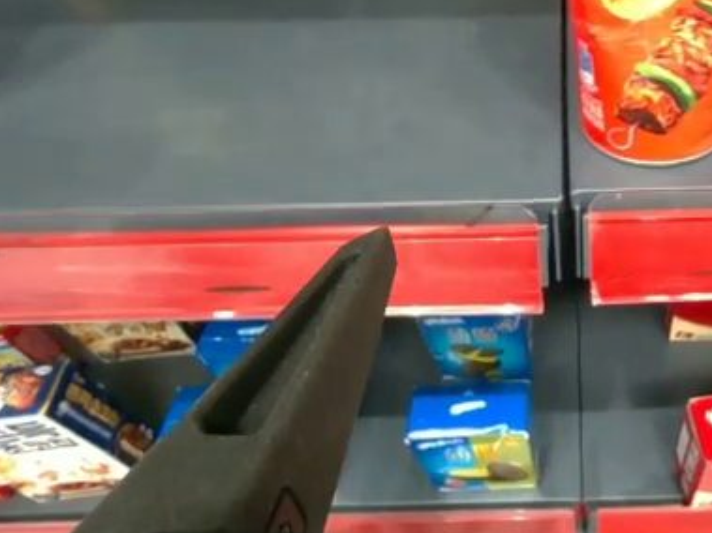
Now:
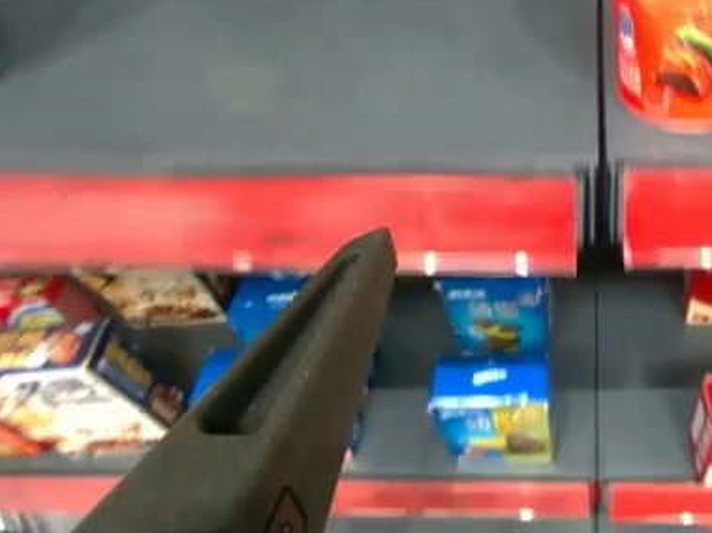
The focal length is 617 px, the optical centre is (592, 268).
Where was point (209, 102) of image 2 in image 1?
[155, 145]
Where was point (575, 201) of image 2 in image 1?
[539, 238]
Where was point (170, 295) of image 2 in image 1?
[138, 329]
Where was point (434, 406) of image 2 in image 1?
[412, 437]
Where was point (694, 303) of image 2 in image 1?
[676, 321]
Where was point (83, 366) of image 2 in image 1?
[42, 412]
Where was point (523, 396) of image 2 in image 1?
[502, 427]
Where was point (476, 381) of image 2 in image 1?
[454, 411]
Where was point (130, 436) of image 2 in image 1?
[98, 477]
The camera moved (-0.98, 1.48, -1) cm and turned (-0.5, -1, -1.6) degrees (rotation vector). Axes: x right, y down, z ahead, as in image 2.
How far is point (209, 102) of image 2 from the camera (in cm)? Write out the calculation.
Match in image 1: (155, 145)
Lens distortion: small
With the camera's turn undone = (155, 145) rotated by (0.5, 1, 1.6) degrees = (174, 129)
Disparity in x = 174 − 209 = -35 px
Pixels from centre = 174 − 592 = -418 px
Depth = (focal length × move right − pixels from centre × move ahead) ÷ disparity = (617 × (-0.98) − (-418) × (-1)) ÷ (-35) = (-604.66 − 418) ÷ (-35) = -1022.66 ÷ (-35) = 29.2 cm
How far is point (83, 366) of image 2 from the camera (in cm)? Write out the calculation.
Match in image 1: (42, 412)
Lens distortion: too large to triangulate
Depth by eye ≈ 49.0 cm
